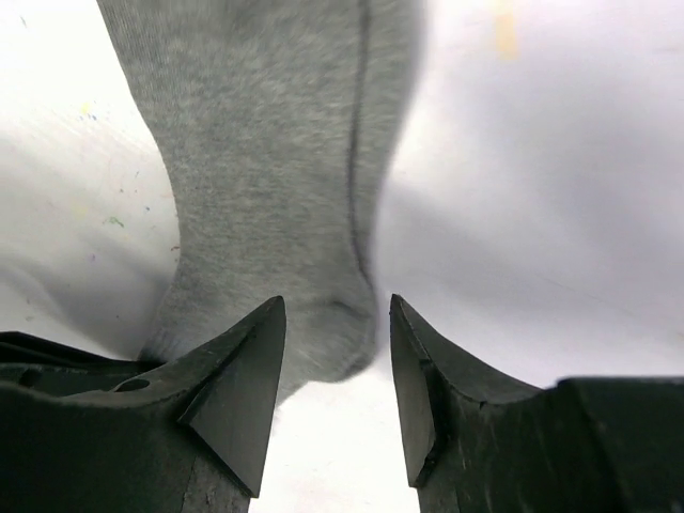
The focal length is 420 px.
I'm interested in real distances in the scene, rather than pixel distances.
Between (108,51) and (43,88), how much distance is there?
36 millimetres

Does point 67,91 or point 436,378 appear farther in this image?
point 67,91

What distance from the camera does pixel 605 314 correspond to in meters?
0.173

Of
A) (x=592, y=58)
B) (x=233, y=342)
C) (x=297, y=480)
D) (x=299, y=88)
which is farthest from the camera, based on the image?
(x=297, y=480)

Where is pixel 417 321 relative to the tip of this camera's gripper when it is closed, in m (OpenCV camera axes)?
(0.024, 0.000, -0.031)

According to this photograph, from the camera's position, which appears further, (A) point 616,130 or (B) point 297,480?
(B) point 297,480

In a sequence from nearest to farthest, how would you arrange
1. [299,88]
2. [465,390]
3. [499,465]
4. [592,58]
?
[499,465] → [465,390] → [592,58] → [299,88]

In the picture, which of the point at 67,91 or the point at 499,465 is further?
the point at 67,91

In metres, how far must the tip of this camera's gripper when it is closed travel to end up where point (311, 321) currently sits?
0.059

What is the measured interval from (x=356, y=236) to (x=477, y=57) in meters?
0.079

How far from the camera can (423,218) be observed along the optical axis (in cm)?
16.5

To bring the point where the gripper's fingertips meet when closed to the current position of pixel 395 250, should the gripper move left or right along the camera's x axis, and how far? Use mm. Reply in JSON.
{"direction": "right", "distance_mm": 24}

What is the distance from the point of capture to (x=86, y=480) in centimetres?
4.6

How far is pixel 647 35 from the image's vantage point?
121mm

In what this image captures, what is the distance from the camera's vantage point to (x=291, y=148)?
15.9 cm

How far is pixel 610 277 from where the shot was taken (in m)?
0.163

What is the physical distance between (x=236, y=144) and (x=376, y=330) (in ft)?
0.344

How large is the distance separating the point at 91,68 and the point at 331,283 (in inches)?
4.99

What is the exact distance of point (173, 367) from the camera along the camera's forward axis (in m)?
0.087

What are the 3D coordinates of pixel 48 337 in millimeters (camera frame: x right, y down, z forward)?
(-185, 51, 254)

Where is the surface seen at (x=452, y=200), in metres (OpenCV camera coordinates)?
(0.039, -0.020, 0.159)

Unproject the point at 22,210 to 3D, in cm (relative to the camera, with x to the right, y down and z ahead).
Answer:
(-15.9, -2.2, 20.2)

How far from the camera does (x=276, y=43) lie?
0.140 metres

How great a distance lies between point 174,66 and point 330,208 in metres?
0.077

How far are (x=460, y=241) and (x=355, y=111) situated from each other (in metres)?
0.065

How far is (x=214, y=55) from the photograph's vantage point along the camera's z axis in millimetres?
146

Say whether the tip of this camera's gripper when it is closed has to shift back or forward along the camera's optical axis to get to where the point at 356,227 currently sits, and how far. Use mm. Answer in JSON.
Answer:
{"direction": "forward", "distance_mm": 23}
